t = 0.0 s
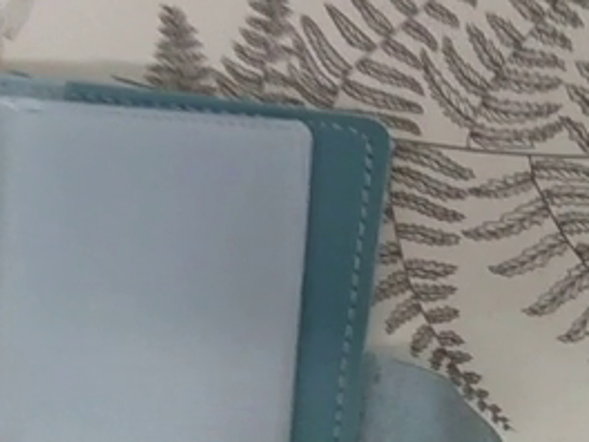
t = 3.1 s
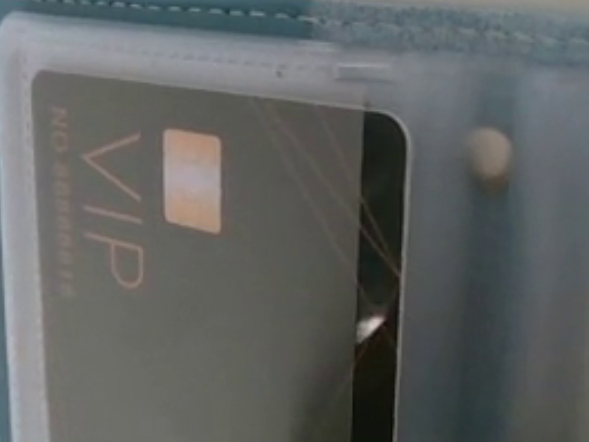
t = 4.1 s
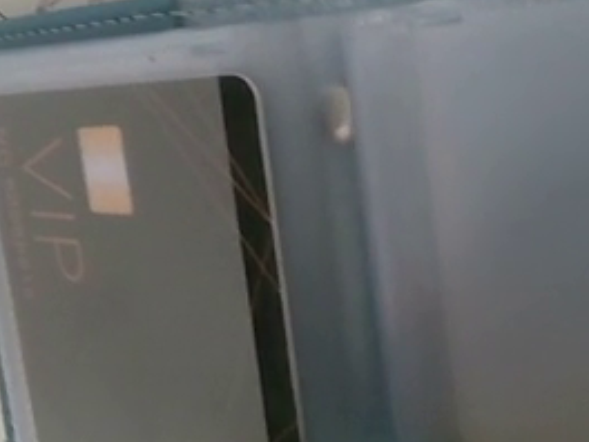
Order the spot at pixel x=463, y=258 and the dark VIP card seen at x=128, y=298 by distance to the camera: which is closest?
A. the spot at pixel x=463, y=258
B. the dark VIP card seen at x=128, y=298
A
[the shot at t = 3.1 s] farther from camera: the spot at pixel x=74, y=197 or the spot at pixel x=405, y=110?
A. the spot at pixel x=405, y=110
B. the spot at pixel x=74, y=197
B
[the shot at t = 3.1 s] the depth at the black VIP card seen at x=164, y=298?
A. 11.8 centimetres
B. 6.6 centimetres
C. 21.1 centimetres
A
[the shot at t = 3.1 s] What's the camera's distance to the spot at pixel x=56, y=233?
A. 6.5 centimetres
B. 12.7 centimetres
B
